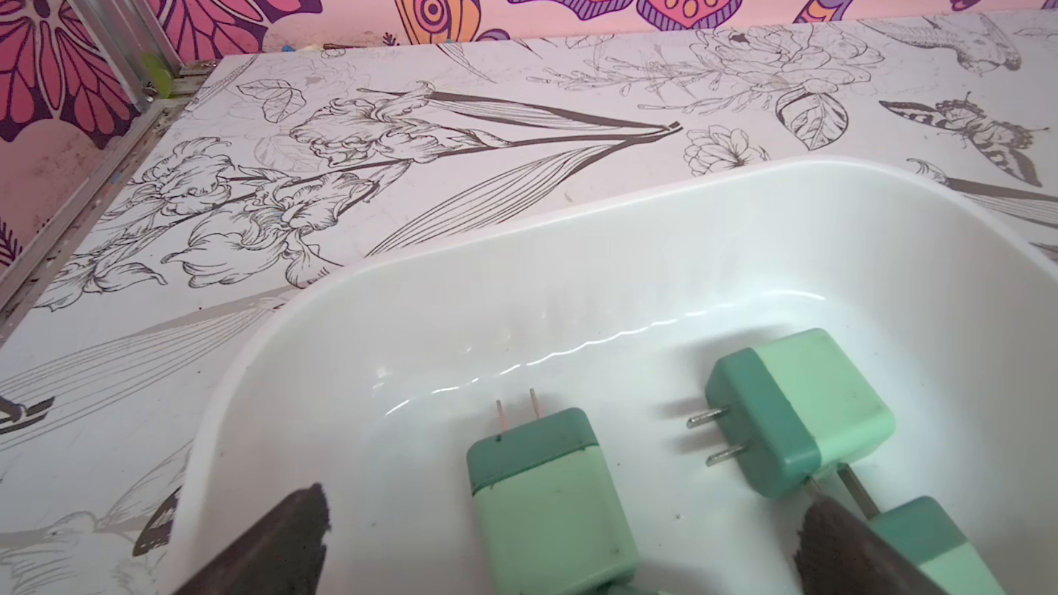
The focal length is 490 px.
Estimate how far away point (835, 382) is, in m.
0.17
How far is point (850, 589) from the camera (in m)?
0.09
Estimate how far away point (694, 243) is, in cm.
19.9
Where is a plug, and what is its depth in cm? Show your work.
Position in the image: (560, 544)
Edges: (479, 525), (610, 478)
Apparent size = √((610 − 479)² + (525 − 478)²) = 139 px
True size ≈ 4.0 cm
Depth = focal length × true size / apparent size = 490 × 4.0 / 139 = 14.1 cm
